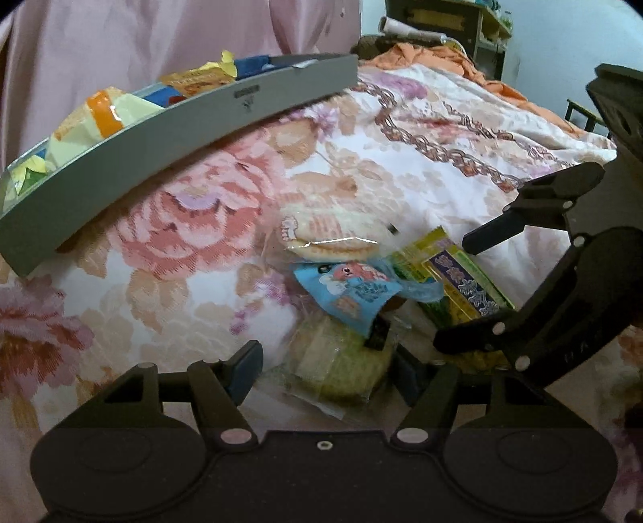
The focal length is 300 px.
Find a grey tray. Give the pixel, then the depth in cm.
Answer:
[160, 148], 14.1 cm

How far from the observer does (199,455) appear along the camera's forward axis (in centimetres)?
5.1

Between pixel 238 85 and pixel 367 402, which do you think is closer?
pixel 367 402

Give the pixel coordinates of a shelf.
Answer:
(474,24)

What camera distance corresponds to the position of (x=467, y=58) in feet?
1.991

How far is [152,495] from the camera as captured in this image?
1.48 inches

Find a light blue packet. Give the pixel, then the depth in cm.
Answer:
(349, 293), 15.3 cm

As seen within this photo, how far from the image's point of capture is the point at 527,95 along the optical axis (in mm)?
1382

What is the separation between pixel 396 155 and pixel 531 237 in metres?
0.165

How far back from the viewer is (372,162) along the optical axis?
0.937 feet

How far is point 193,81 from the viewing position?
0.193m

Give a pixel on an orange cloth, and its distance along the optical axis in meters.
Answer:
(422,56), 0.605 meters

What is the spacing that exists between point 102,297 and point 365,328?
6.26 inches

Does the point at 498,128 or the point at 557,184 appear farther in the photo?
the point at 498,128

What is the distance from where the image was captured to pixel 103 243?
14.9cm

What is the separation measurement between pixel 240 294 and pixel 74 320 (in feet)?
0.372

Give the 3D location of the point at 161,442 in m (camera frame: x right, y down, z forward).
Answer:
(-0.036, 0.036, 0.052)

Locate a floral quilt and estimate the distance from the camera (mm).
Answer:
(168, 290), 171 mm

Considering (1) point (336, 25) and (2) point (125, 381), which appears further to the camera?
(1) point (336, 25)

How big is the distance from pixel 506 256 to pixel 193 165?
248 millimetres

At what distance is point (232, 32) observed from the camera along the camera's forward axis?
404mm

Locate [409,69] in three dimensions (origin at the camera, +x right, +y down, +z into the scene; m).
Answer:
(0.198, -0.484, 0.556)
